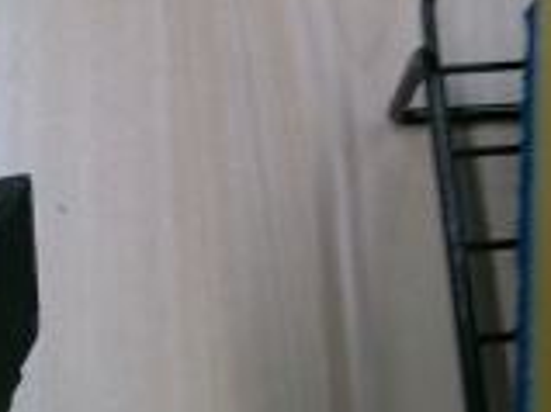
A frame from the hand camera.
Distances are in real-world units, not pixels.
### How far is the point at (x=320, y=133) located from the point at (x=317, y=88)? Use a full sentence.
The 3D distance between the point at (x=320, y=133) and the point at (x=317, y=88) comes to 12 millimeters.

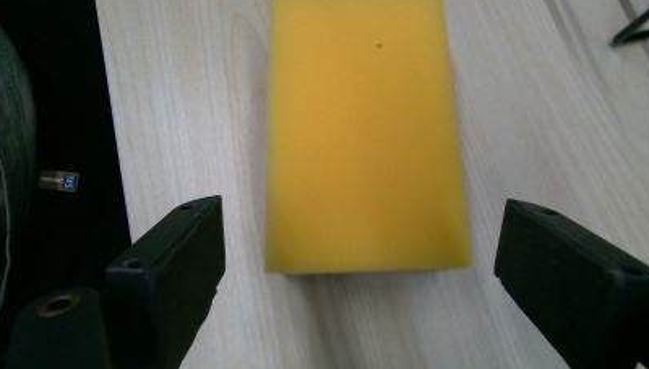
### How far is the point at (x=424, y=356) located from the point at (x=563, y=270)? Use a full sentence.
The 3D distance between the point at (x=424, y=356) and the point at (x=563, y=270) comes to 87 millimeters.

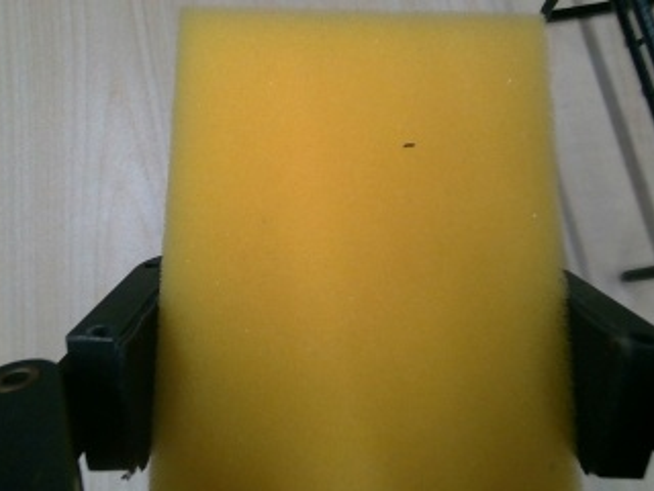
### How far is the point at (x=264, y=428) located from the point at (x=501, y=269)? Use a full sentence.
The 3D distance between the point at (x=264, y=428) and the point at (x=501, y=269) comes to 43 millimeters.

